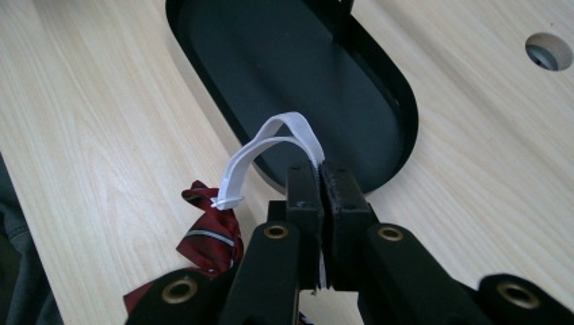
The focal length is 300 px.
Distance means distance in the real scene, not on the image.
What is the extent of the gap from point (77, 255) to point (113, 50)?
20.3 centimetres

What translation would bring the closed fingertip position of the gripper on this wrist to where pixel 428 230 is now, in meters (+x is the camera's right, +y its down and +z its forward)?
(0.112, 0.052, 0.138)

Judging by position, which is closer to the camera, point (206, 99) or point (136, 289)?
point (136, 289)

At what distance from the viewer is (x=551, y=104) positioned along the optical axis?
0.29 metres

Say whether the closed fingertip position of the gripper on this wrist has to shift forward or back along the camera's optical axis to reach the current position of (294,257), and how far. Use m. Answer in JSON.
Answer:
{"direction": "back", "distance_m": 0.051}

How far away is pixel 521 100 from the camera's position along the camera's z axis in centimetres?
29.2

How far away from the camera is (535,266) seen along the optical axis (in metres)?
0.24

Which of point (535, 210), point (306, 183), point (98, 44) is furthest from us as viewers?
point (98, 44)

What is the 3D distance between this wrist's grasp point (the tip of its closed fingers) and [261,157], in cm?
15.7

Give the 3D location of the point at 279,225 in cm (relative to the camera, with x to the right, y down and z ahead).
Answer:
(-0.2, 1.6, 7.3)

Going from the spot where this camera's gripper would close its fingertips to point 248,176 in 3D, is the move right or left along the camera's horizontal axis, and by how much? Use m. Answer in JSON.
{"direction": "left", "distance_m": 0.043}

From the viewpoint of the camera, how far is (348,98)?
0.937ft

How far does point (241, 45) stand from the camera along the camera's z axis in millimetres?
303

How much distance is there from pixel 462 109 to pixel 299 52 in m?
0.17

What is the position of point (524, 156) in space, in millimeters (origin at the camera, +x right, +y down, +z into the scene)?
(223, -5, 273)

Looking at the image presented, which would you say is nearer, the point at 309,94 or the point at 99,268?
the point at 99,268

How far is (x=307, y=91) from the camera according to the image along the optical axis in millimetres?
287

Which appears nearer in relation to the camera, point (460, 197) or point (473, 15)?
point (460, 197)

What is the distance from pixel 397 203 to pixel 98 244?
0.26 m

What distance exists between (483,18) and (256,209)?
326mm

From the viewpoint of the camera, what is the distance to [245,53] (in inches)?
11.82

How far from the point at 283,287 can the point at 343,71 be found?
10.75 inches

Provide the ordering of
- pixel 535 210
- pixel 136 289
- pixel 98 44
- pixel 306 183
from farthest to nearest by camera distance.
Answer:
pixel 98 44
pixel 535 210
pixel 136 289
pixel 306 183

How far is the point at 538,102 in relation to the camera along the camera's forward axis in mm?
292

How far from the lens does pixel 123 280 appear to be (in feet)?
0.76

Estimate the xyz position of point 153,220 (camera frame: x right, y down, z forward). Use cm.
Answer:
(-11.3, 4.9, 24.9)

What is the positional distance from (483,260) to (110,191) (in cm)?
32.4
